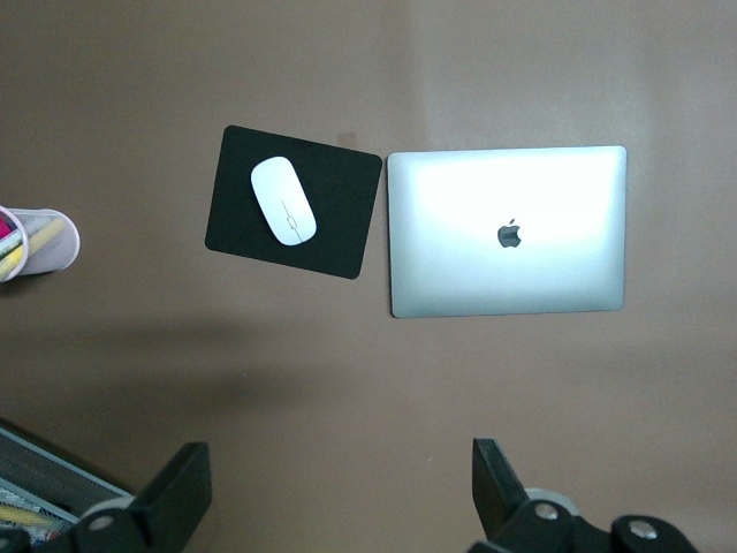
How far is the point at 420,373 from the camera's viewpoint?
59.6 centimetres

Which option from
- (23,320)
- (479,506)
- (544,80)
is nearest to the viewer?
(479,506)

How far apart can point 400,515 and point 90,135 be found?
65.3 cm

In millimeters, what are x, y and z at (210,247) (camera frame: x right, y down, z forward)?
(-211, -45, 581)

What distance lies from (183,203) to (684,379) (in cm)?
70.4

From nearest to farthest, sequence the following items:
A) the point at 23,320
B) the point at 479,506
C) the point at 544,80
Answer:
the point at 479,506, the point at 544,80, the point at 23,320

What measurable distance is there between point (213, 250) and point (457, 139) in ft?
1.132

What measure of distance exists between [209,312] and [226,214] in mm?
131

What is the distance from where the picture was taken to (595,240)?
572mm

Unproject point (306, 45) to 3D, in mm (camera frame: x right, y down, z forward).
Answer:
(-82, -295, 555)

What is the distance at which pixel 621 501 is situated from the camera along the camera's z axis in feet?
2.006

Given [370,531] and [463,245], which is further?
[370,531]

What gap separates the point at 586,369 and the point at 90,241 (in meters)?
0.679

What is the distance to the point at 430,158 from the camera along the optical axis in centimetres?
56.2

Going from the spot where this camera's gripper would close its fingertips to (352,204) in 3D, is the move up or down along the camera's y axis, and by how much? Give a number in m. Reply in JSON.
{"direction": "up", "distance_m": 0.161}

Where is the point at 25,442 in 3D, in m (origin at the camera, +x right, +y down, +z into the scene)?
(-0.450, 0.210, 0.575)

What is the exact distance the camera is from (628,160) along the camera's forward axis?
1.856 feet

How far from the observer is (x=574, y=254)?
1.884 ft

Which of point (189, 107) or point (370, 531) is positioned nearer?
point (189, 107)

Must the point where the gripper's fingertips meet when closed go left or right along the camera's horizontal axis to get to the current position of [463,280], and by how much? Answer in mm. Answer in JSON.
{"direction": "right", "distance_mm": 129}

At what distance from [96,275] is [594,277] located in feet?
2.149

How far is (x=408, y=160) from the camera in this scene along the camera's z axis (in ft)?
1.846

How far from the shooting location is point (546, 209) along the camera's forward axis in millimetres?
568

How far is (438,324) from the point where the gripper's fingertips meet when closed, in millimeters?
436

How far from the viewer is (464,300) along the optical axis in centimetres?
58.1

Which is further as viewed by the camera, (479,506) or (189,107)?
(189,107)

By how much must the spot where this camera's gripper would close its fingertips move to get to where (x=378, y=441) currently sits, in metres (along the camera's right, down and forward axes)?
(0.019, 0.156, 0.442)
